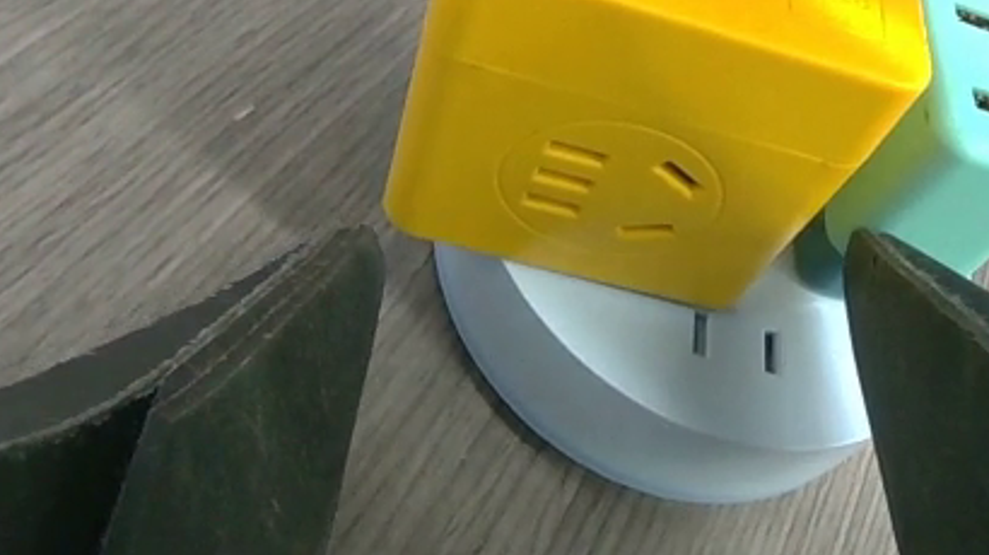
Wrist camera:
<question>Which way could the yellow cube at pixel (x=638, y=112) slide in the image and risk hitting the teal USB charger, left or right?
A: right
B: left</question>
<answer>A</answer>
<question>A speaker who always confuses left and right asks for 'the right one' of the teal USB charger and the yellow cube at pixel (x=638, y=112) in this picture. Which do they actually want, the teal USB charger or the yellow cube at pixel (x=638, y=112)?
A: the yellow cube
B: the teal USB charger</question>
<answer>A</answer>
